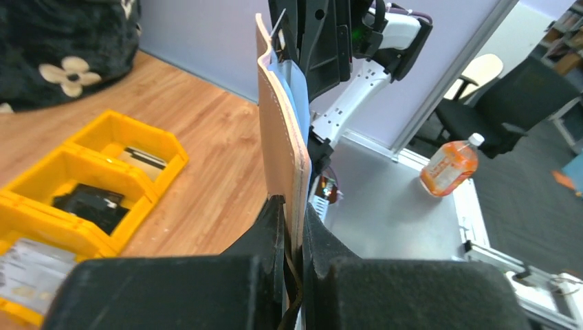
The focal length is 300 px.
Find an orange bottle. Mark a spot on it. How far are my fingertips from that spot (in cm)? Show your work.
Where the fingertips would meet: pixel (295, 205), depth ≈ 14.9 cm
Orange bottle: pixel (452, 165), depth ≈ 78.5 cm
Ahead = object depth − fingertip depth = 78.5 − 14.9 = 63.6 cm
Right of the fingertips ≈ 41.5 cm
Down from the fingertips ≈ -2.6 cm
Distance = √(ahead² + right² + down²) = √(63.6² + 41.5² + (-2.6)²) = 76.0 cm
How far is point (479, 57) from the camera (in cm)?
237.4
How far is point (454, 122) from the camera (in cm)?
215.1
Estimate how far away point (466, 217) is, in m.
0.847
